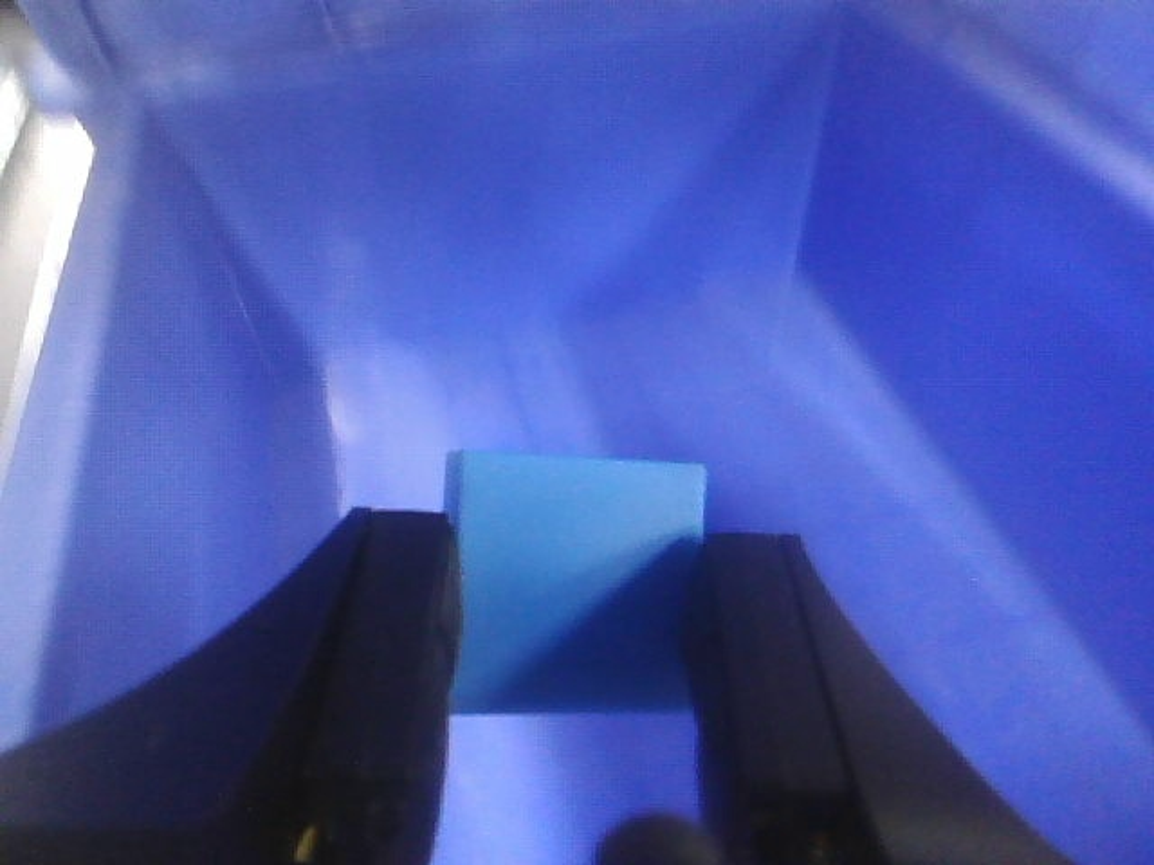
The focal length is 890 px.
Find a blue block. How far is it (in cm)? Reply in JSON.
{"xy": [579, 548], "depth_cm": 11.6}
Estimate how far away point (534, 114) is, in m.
0.405
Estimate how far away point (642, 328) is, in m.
0.492
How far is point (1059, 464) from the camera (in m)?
0.340
